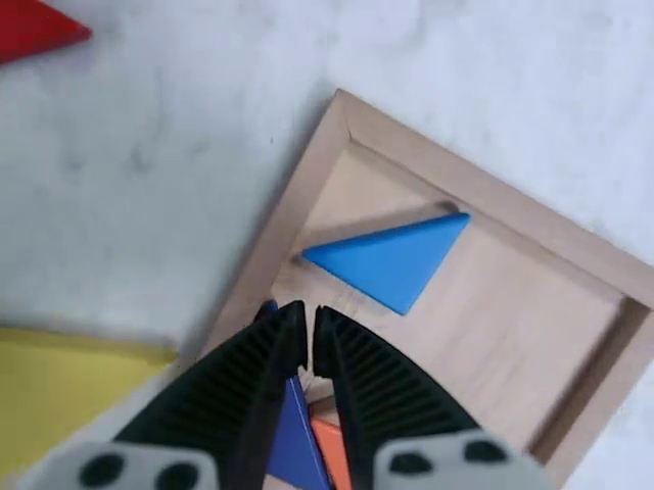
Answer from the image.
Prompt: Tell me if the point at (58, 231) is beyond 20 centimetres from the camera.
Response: No.

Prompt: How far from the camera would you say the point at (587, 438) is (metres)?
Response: Around 0.154 metres.

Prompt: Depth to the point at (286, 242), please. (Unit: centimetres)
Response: Around 13.6 centimetres.

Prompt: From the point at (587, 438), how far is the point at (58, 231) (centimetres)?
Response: Around 17.9 centimetres.

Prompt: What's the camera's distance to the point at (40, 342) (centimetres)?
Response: Around 13.3 centimetres.

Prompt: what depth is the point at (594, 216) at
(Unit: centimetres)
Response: Around 14.0 centimetres.

